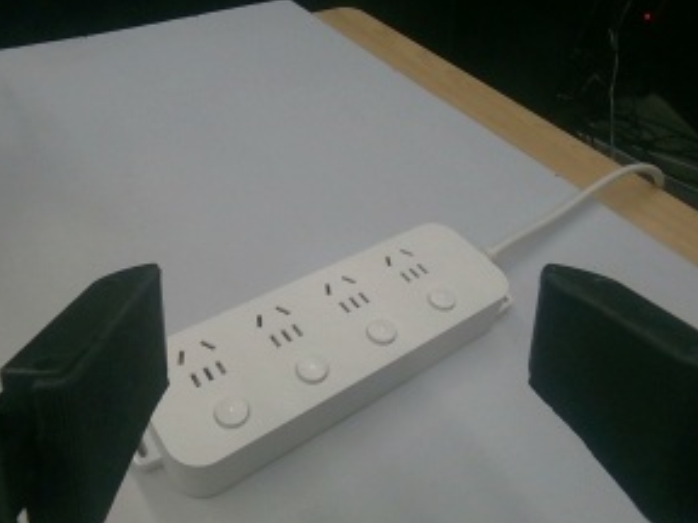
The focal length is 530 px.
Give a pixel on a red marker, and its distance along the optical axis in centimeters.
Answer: I can't see the red marker here.
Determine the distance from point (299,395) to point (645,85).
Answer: approximately 196.6 cm
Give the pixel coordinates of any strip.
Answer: (325,345)
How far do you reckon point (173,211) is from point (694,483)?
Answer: approximately 32.5 cm
